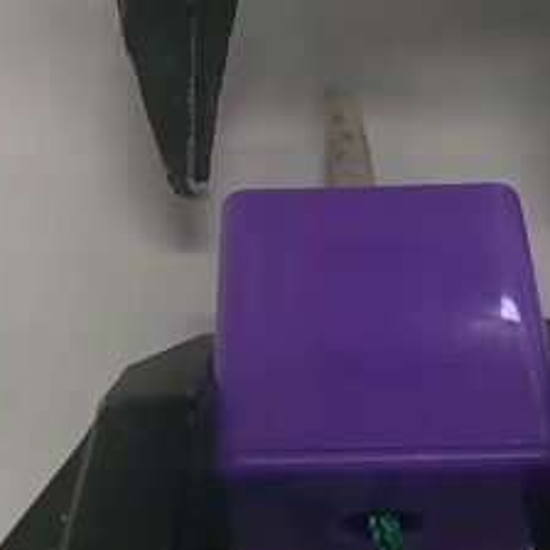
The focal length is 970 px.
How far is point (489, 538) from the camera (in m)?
0.087
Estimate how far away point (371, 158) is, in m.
0.124
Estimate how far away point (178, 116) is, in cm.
10.8
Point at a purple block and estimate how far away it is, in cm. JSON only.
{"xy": [386, 381], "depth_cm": 7.9}
